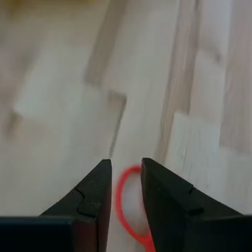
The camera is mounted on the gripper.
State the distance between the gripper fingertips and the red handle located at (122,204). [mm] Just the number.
72

